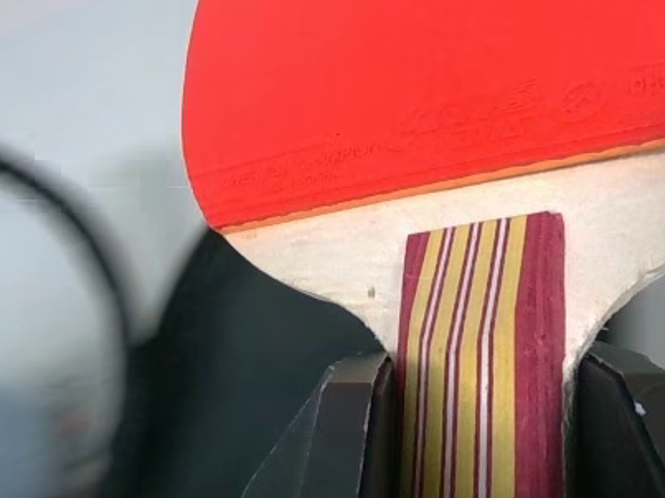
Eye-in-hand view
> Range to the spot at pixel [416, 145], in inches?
4.4 inches
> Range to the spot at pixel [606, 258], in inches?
3.5 inches
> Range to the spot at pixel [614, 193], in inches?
3.6 inches
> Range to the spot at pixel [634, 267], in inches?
3.4 inches
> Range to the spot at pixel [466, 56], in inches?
4.3 inches
